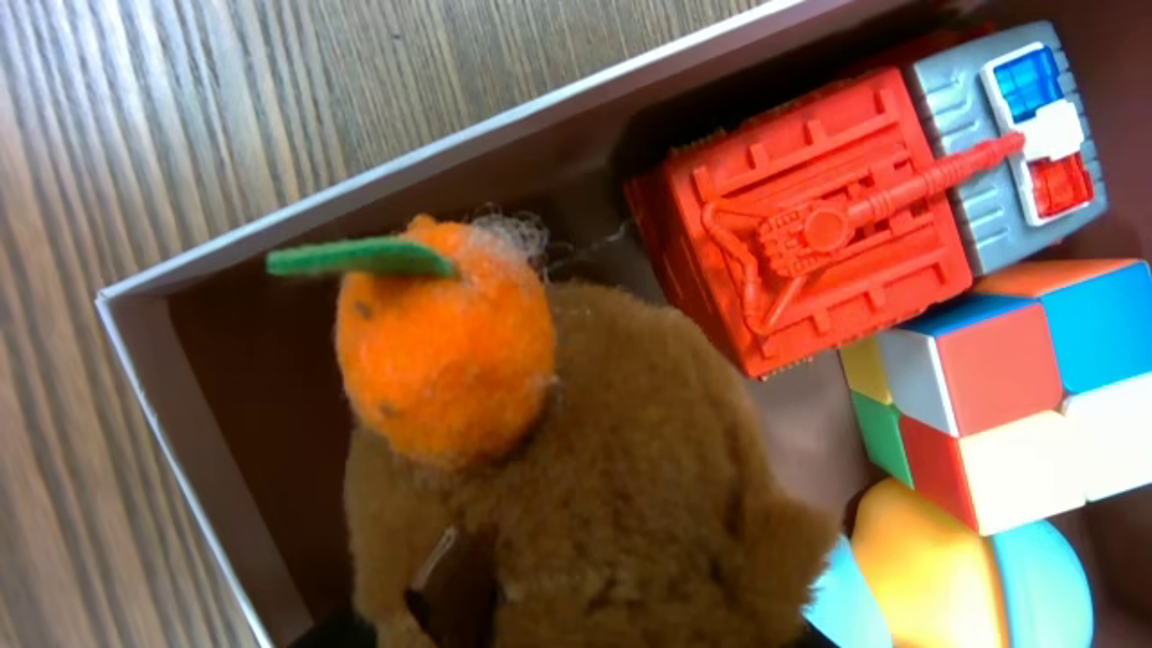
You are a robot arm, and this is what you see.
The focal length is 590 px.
Query: What's the distance between the orange ball at column 445, row 341 and the green leaf at column 386, row 254? (in inches) Answer in JSON.
Result: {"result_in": 0.5}
Query: How much jaw opening does the orange ball require? (in inches) Answer in JSON.
Result: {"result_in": 1.0}
Query: What's the depth to the orange ball? (in inches) Answer in JSON.
Result: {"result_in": 2.6}
